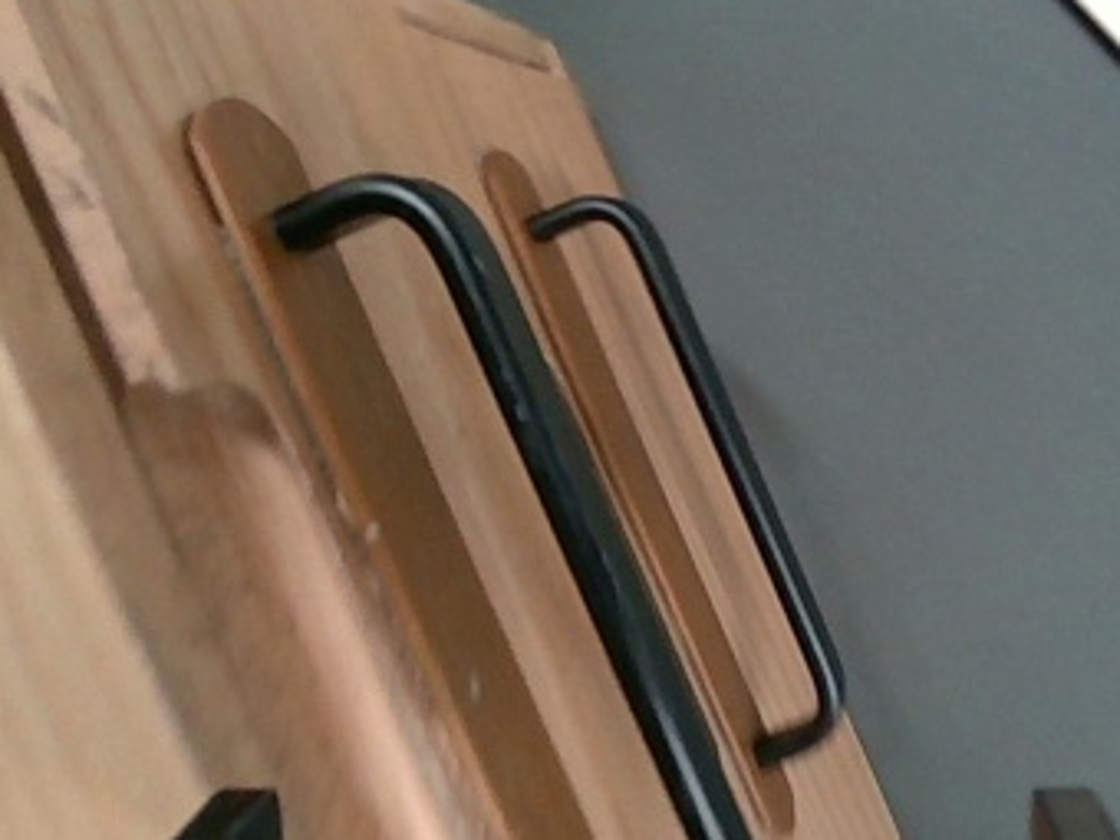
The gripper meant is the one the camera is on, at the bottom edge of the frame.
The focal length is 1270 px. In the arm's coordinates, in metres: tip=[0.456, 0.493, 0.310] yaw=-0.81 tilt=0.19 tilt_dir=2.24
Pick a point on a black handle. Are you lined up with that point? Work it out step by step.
Black handle: pixel (426, 209)
Spot straight below the gripper: (713, 692)
Gap right in the picture ~ -0.043 m
Gap up in the picture ~ 0.075 m
Picture right, in the arm's axes = (cos(yaw), sin(yaw)) = (cos(-0.81), sin(-0.81)) = (0.689, -0.724)
Picture up, in the arm's axes = (-sin(yaw), cos(yaw)) = (0.724, 0.689)
Move = gap right * picture right + gap up * picture up = -0.043 * (0.689, -0.724) + 0.075 * (0.724, 0.689) = (0.025, 0.083) m
New position = tip + move = (0.456, 0.493) + (0.025, 0.083) = (0.481, 0.576) m
Length of the move = sqrt(0.025**2 + 0.083**2) = 0.087 m
Lined up (within 0.02 m)? 0.087 >= 0.02, so no
